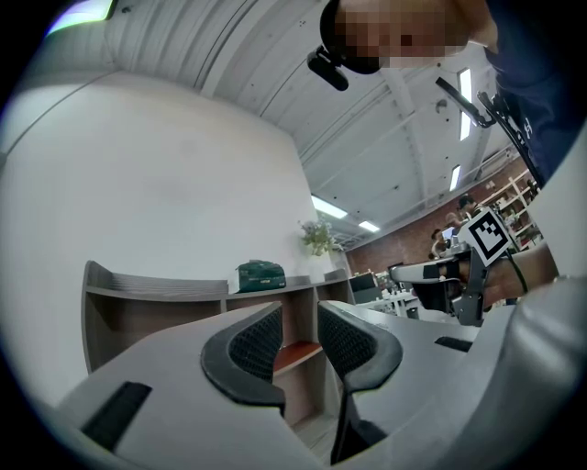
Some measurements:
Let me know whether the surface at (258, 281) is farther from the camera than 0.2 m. yes
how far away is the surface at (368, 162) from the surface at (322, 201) 1.04 m
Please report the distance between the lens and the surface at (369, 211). 3.34 m
